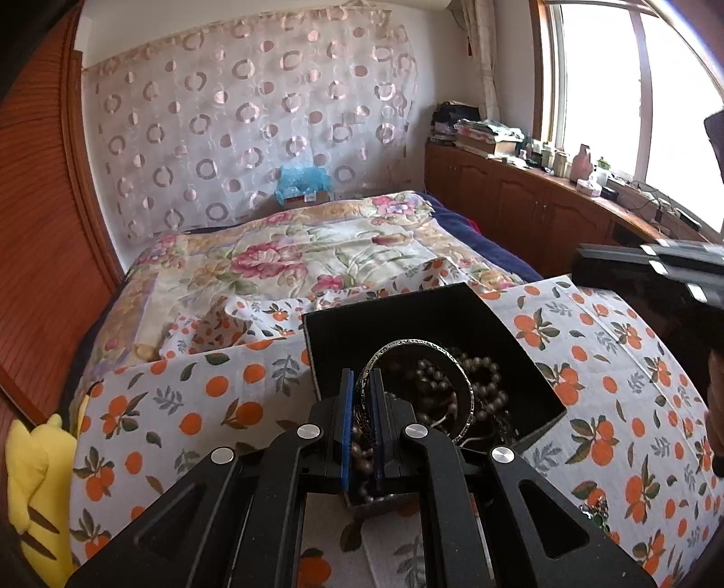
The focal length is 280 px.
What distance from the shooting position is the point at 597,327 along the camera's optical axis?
0.779 ft

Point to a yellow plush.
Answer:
(36, 475)

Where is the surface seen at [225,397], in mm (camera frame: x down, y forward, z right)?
(72, 195, -109)

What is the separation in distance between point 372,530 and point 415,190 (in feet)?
7.39

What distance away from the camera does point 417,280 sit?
0.65 metres

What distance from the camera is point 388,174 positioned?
6.272 ft

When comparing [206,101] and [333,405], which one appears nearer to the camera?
[333,405]

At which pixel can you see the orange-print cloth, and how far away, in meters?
(181, 398), 0.191 meters

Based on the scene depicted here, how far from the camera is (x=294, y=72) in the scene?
4.175 feet

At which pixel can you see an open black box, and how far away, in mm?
(394, 317), 201 mm

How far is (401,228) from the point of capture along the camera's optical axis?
1.09 metres

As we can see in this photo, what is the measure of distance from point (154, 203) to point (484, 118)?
239.4cm

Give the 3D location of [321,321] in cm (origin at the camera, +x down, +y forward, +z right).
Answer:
(0.9, 18.6, -2.7)

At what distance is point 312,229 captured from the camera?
1103mm

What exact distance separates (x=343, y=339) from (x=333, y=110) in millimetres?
1904

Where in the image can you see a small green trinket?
(593, 511)

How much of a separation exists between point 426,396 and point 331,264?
74.0cm

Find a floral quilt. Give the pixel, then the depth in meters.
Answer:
(294,253), 0.947 meters

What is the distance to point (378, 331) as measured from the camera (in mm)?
203

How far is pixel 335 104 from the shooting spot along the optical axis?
150.2 cm

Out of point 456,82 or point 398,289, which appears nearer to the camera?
point 398,289

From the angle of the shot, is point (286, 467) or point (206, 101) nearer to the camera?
point (286, 467)

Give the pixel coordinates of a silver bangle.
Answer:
[410,343]
